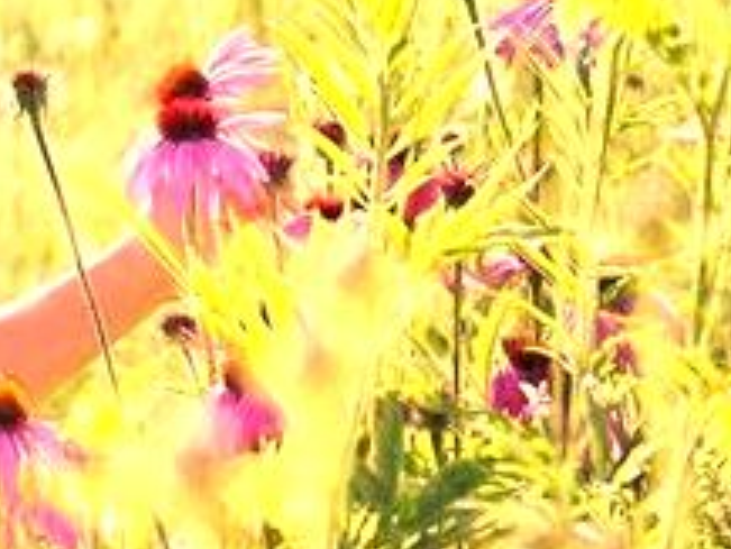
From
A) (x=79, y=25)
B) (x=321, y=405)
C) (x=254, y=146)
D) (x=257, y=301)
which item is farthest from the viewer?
(x=79, y=25)

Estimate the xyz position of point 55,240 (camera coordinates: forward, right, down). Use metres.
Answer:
(2.71, -0.26, -0.03)

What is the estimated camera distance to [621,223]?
1510mm

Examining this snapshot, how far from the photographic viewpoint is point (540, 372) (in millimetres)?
1639

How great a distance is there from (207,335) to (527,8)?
0.24 m

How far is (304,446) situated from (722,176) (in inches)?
13.5

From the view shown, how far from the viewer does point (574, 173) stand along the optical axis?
1.40 m

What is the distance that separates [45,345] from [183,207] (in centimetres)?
37

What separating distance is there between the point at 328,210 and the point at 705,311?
45 centimetres

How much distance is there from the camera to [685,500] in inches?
49.4

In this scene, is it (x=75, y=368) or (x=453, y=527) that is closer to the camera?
(x=453, y=527)

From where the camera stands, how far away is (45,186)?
271 cm

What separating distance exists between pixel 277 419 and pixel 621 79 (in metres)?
0.21

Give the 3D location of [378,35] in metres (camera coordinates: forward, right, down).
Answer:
(1.28, 0.01, -0.09)

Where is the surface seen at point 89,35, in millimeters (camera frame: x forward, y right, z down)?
(2888, -245, -213)

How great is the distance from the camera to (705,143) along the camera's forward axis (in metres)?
1.18

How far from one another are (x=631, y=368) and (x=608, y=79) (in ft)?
1.23

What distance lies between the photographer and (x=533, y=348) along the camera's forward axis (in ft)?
5.08

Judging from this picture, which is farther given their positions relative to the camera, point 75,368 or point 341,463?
point 75,368

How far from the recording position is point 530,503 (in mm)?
1375

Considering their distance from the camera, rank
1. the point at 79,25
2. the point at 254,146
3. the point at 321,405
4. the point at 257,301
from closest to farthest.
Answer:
the point at 321,405, the point at 257,301, the point at 254,146, the point at 79,25

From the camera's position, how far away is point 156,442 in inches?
53.2

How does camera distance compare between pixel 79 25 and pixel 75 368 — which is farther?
pixel 79 25
